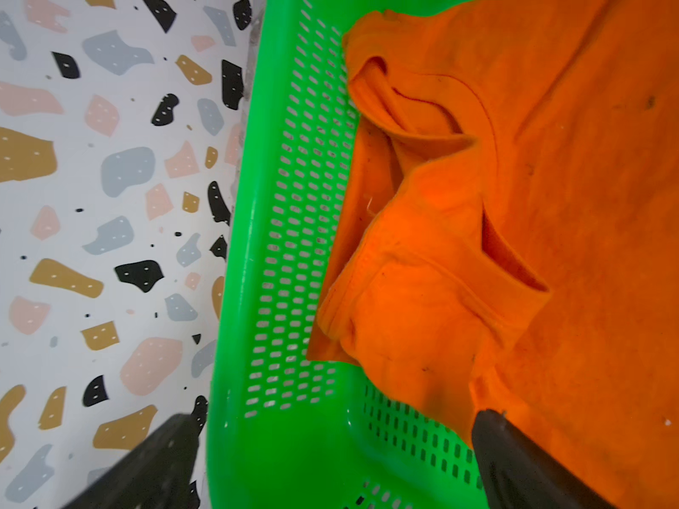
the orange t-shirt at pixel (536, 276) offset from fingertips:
Right by 9.8 cm, then up by 1.9 cm, then forward by 5.9 cm
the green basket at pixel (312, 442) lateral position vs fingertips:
Left by 1.5 cm
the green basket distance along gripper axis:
5.8 cm
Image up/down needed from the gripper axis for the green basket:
Down
